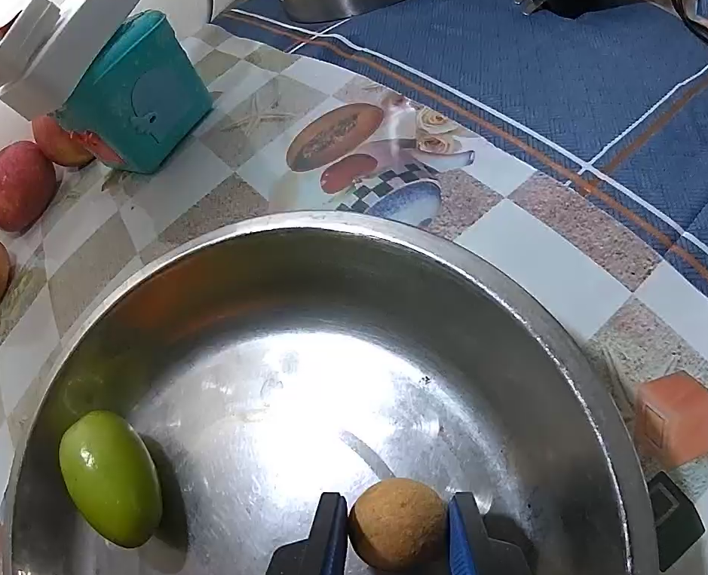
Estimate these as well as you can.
Looking at this photo, what's the depth of the point at (x=571, y=359)? Answer in a sentence. -> The point at (x=571, y=359) has a depth from the camera of 4.0 in.
Distance from camera: which is greater, the point at (x=225, y=405) or the point at (x=311, y=573)? Answer in a sentence. -> Of the point at (x=225, y=405) and the point at (x=311, y=573), the more distant from the viewpoint is the point at (x=225, y=405).
How far is the point at (x=26, y=473) from the point at (x=201, y=449)? Answer in a sentence. -> As the crow flies, the point at (x=26, y=473) to the point at (x=201, y=449) is 3.4 in.
Compare the depth of the point at (x=26, y=473) and the point at (x=492, y=67); which is closer to the camera? Answer in a sentence. -> From the camera's viewpoint, the closer of the point at (x=26, y=473) and the point at (x=492, y=67) is the point at (x=26, y=473).
How far apart, point to point, are the point at (x=311, y=573) and the point at (x=492, y=67)? Answer in a sentence. -> The point at (x=311, y=573) and the point at (x=492, y=67) are 9.4 in apart.
How far from the camera would you say the point at (x=201, y=449) is? Answer in a sentence. -> The estimated depth of the point at (x=201, y=449) from the camera is 6.3 in.
